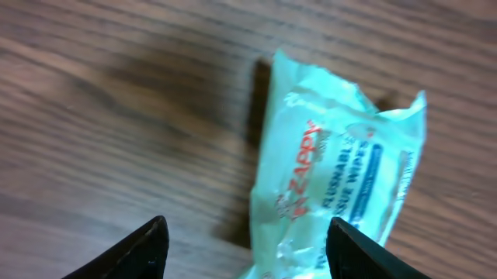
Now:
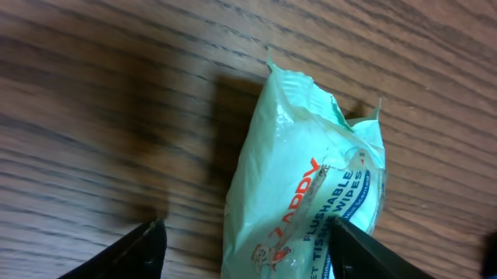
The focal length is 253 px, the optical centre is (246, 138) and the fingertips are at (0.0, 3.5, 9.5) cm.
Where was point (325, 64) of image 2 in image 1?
[365, 63]
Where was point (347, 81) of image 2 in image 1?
[386, 77]
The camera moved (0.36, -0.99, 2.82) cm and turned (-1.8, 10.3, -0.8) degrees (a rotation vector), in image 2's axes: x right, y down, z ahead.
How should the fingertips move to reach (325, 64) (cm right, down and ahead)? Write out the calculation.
Same point in image 1: (365, 63)
Lens distortion: small, but the point shifts too little to triangulate reliably
Depth by eye ≈ 11.3 cm
Right of the camera = (x - centre x) * depth / focal length = (325 - 246) * 11.3 / 253 = 3.5 cm
Down from the camera = (y - centre y) * depth / focal length = (64 - 138) * 11.3 / 253 = -3.3 cm
From the fingertips = (right, down, depth) - fingertips = (3.5, -3.3, 11.3) - (0.0, 3.5, 9.5) = (3.5, -6.8, 1.8) cm
Would closing now pinch that exact spot? no
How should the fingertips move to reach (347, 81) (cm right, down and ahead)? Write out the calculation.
Same point in image 1: (386, 77)
Lens distortion: small
Without the rotation = (386, 77) rotated by (1.8, -10.3, 0.8) degrees = (333, 75)
Shift in x = 333 - 347 = -14 px
Pixels from centre = 333 - 246 = 87 px
Depth = (focal length * move right - pixels from centre * move ahead) / shift = (253 * 0.36 - 87 * 2.82) / (-14) = (91.08 - 245.34) / (-14) = -154.26 / (-14) = 11.0 cm
Right of the camera = (x - centre x) * depth / focal length = (347 - 246) * 11.0 / 253 = 4.4 cm
Down from the camera = (y - centre y) * depth / focal length = (81 - 138) * 11.0 / 253 = -2.5 cm
From the fingertips = (right, down, depth) - fingertips = (4.4, -2.5, 11.0) - (0.0, 3.5, 9.5) = (4.4, -6.0, 1.5) cm
Would closing now pinch that exact spot? no
